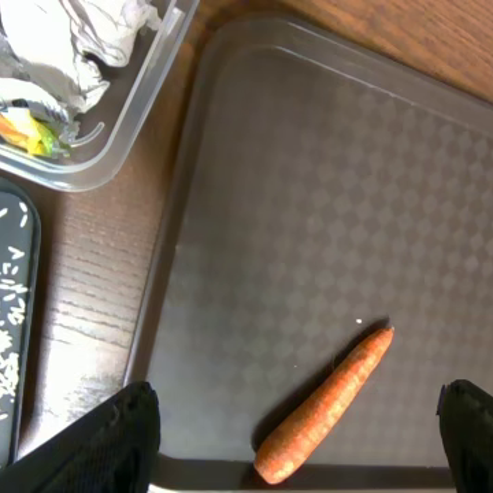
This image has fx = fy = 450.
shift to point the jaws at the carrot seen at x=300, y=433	right by 0.1 inches and down by 6.5 inches
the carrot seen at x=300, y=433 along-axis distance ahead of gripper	5.3 inches
